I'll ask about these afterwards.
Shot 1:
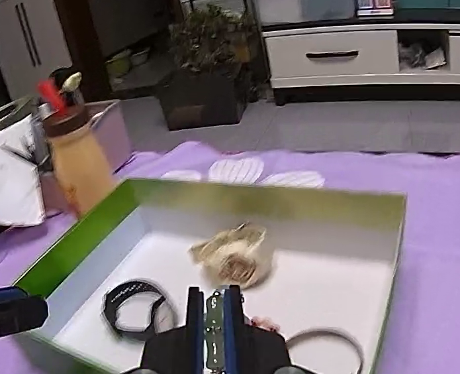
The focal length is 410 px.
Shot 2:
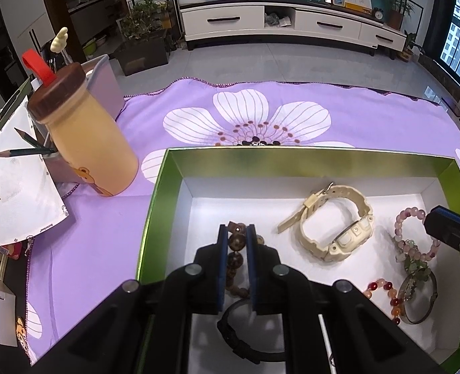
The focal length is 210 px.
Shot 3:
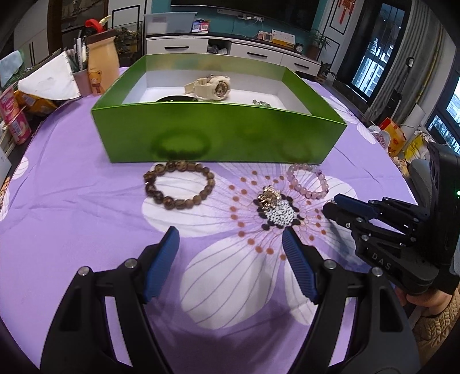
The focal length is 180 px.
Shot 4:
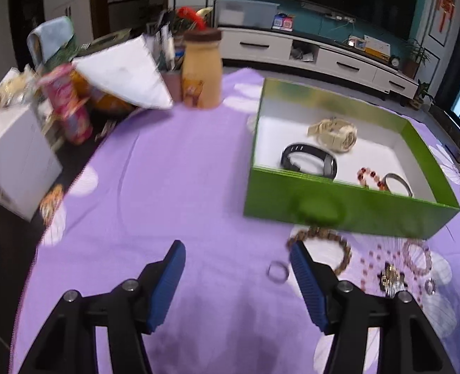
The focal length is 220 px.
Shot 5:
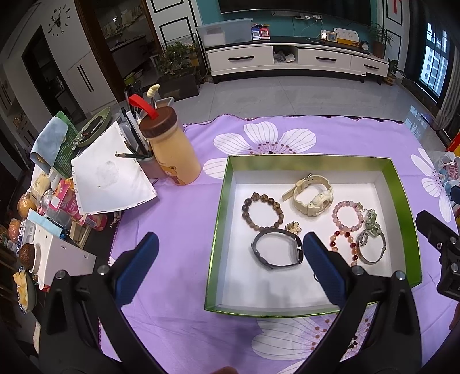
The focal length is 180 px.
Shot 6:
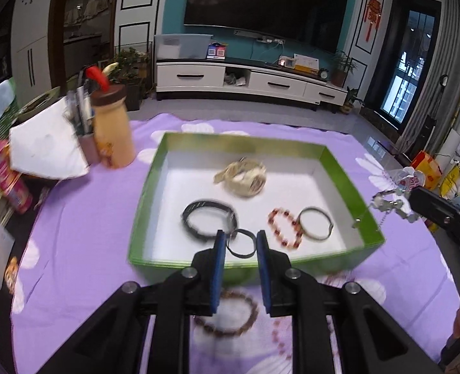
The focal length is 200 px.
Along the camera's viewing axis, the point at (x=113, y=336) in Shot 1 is 32 cm out.
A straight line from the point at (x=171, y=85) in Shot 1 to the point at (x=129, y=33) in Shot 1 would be 181 cm long.
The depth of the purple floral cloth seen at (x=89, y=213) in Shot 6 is 24 cm.
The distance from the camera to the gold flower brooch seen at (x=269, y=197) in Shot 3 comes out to 17 cm.
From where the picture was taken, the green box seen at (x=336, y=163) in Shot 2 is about 14 cm away.
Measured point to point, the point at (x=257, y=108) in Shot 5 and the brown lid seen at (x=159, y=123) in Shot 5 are 113 cm apart.
